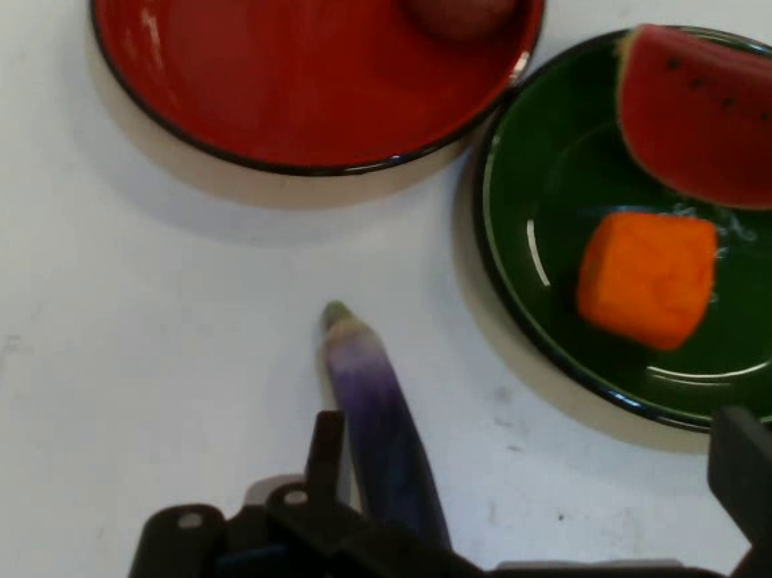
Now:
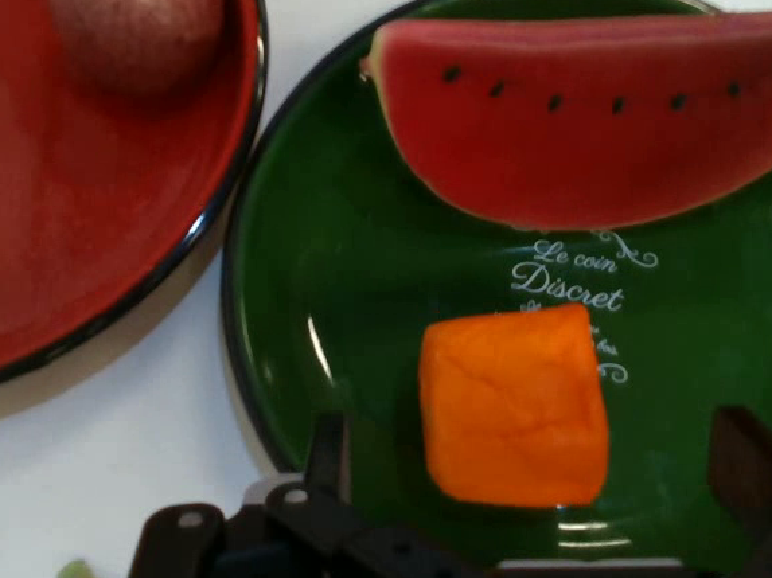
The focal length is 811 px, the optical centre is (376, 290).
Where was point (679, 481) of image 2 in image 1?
[733, 370]
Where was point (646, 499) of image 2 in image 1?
[708, 373]
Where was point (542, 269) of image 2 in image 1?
hidden
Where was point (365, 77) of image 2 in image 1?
[614, 54]
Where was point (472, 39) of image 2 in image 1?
[692, 47]
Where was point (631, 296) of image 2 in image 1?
[732, 253]
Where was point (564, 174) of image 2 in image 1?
[715, 155]
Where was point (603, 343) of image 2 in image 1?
hidden
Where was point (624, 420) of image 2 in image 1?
[707, 325]
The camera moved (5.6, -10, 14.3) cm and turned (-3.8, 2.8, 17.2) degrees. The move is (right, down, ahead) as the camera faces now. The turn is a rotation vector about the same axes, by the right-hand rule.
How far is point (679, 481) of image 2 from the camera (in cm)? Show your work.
Same point in image 1: (733, 370)
Lens distortion: small
With the camera's turn undone = (733, 370) rotated by (3.8, -2.8, -17.2) degrees = (687, 215)
Parallax in y = 215 − 481 = -266 px
Pixels from centre = 215 − 290 = -75 px
Depth = (focal length × move down − pixels from centre × move ahead) / parallax = (811 × (-10) − (-75) × 14.3) / (-266) = (-8110 − (-1072.5)) / (-266) = -7037.5 / (-266) = 26.5 cm
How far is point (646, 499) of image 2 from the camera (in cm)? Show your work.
Same point in image 1: (708, 373)
Lens distortion: small
With the camera's turn undone = (708, 373) rotated by (3.8, -2.8, -17.2) degrees = (664, 225)
Parallax in y = 225 − 499 = -274 px
Pixels from centre = 225 − 290 = -65 px
Depth = (focal length × move down − pixels from centre × move ahead) / parallax = (811 × (-10) − (-65) × 14.3) / (-274) = (-8110 − (-929.5)) / (-274) = -7180.5 / (-274) = 26.2 cm
